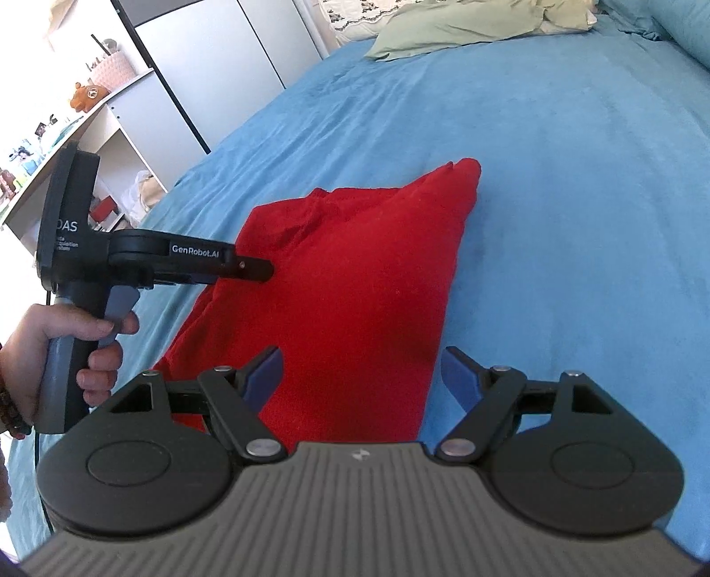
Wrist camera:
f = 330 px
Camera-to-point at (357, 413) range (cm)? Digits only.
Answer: 14.4
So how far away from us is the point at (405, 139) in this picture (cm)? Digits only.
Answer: 38.7
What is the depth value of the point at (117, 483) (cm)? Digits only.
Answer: 3.9
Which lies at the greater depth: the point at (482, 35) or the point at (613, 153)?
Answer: point at (482, 35)
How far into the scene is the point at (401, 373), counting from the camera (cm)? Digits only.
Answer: 15.1
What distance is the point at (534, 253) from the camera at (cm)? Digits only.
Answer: 19.1
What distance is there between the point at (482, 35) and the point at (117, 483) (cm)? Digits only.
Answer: 92.3
